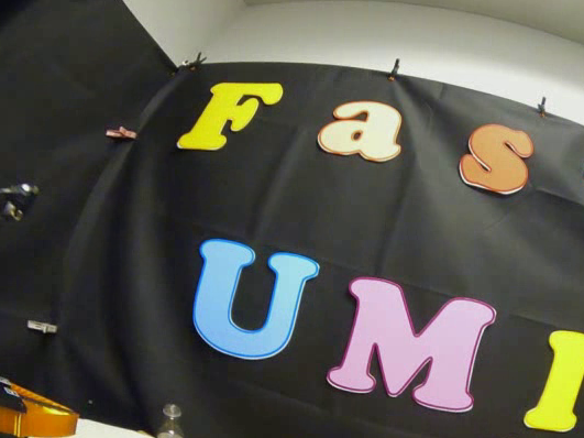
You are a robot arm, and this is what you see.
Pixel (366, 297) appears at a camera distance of 78.8 centimetres.
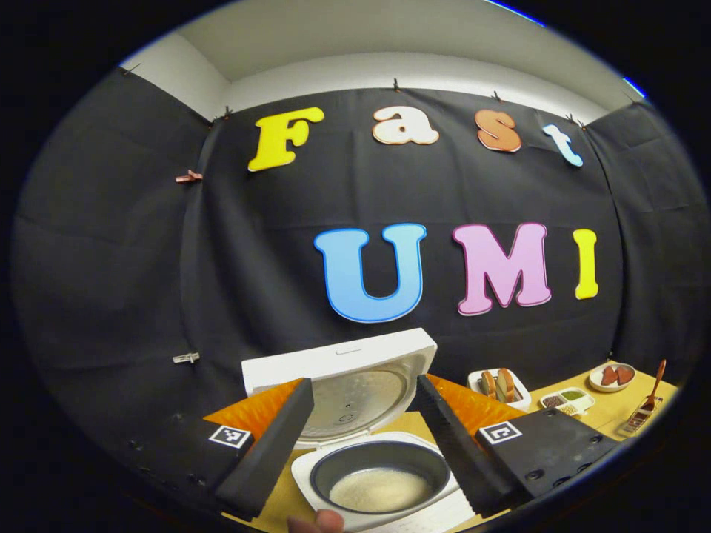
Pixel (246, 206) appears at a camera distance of 74.3 centimetres.
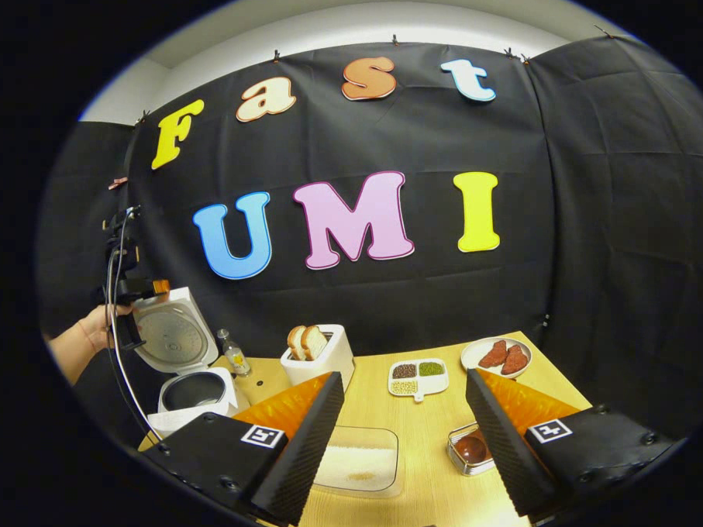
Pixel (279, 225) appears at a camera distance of 79.1 centimetres.
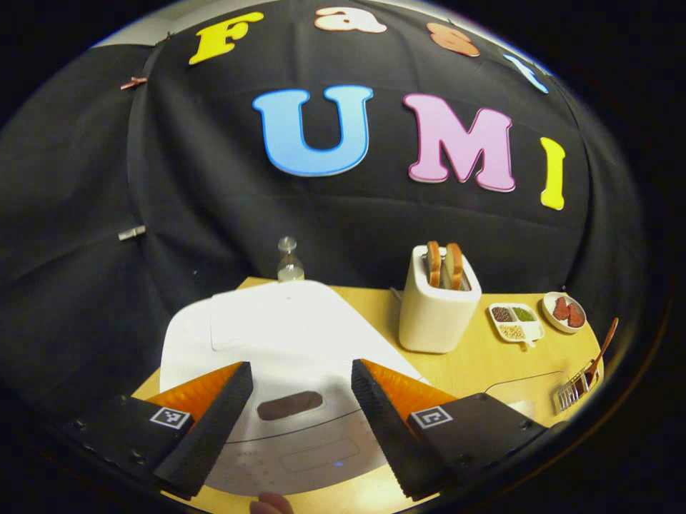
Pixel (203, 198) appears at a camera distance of 58.8 centimetres.
